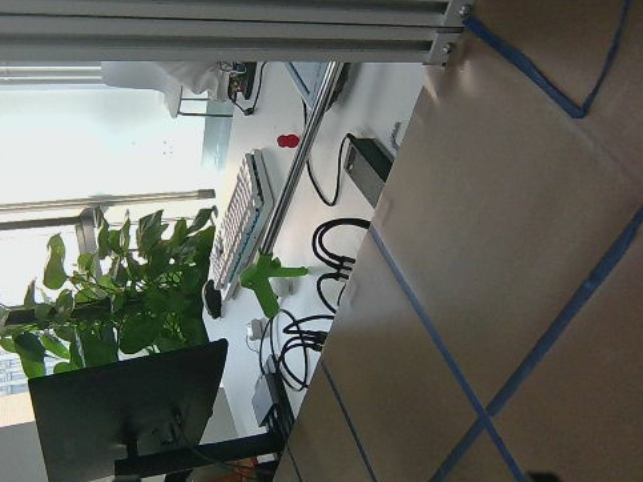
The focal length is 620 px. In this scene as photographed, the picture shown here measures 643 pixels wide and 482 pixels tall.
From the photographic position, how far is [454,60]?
51.1cm

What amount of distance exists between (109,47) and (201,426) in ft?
3.162

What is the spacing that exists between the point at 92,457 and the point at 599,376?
3.324 ft

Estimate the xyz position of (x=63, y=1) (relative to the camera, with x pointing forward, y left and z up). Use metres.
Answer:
(0.369, 0.155, 0.144)

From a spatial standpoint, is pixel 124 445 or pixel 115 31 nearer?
pixel 115 31

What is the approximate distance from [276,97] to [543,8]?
70.4 cm

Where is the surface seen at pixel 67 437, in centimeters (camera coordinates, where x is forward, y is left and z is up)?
(105.7, 44.9, -34.7)

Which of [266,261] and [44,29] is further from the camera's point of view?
[266,261]

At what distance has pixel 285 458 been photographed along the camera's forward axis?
99.8cm

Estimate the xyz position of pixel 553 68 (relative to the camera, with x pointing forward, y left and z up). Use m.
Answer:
(0.428, -0.154, 0.115)

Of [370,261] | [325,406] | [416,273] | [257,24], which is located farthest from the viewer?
[325,406]

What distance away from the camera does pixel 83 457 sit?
1136 mm

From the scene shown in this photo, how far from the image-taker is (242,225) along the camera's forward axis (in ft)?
4.036

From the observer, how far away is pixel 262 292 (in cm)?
101.5

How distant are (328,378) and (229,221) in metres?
0.606

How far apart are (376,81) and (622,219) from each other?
44.8 cm

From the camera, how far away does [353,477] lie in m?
0.770

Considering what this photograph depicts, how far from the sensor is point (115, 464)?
43.30 inches

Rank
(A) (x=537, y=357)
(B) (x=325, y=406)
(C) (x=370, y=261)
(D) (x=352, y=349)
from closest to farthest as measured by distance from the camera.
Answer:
(A) (x=537, y=357) → (C) (x=370, y=261) → (D) (x=352, y=349) → (B) (x=325, y=406)

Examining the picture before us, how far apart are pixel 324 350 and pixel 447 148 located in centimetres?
36.9

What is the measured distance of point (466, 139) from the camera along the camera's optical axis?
515 mm

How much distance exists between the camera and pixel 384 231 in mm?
645

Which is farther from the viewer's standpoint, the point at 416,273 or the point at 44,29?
the point at 416,273
